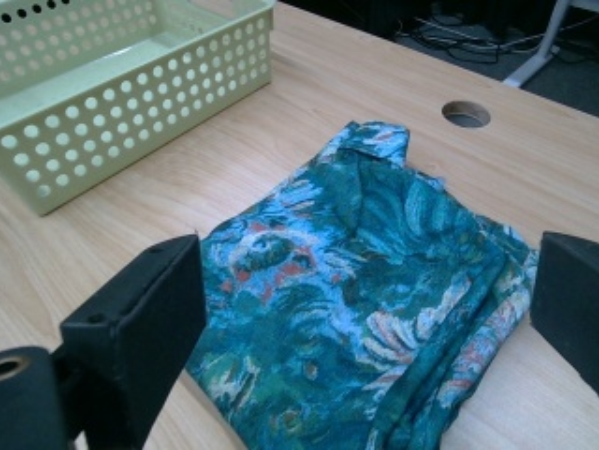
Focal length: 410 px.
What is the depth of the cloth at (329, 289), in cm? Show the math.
True size ≈ 18.3 cm
Edges: (246, 211), (457, 410)
Apparent size = √((457 − 246)² + (410 − 211)²) = 290 px
Depth = focal length × true size ÷ apparent size = 410 × 18.3 ÷ 290 = 25.9 cm
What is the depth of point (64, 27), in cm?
43.6
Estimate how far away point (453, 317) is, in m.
0.23
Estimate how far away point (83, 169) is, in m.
0.33
